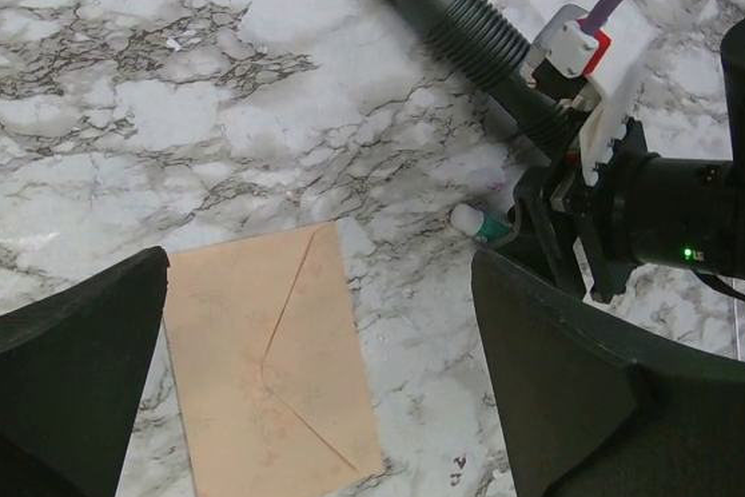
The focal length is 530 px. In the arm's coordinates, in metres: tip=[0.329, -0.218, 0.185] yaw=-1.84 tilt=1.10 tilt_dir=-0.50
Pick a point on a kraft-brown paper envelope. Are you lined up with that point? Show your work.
Kraft-brown paper envelope: pixel (271, 380)
Spot straight below the gripper: (207, 276)
Gap right in the image ≈ 0.041 m
Gap up in the image ≈ -0.060 m
Image right, in the arm's axes = (cos(yaw), sin(yaw)) = (cos(-1.84), sin(-1.84)) = (-0.266, -0.964)
Image up, in the arm's axes = (-sin(yaw), cos(yaw)) = (0.964, -0.266)
Move = gap right * image right + gap up * image up = 0.041 * (-0.266, -0.964) + (-0.060) * (0.964, -0.266) = (-0.069, -0.024) m
Target = tip + move = (0.329, -0.218) + (-0.069, -0.024) = (0.260, -0.242) m
Length of the move = sqrt((-0.069)^2 + (-0.024)^2) = 0.073 m
Lined up (within 0.02 m)? 0.073 >= 0.02, so no
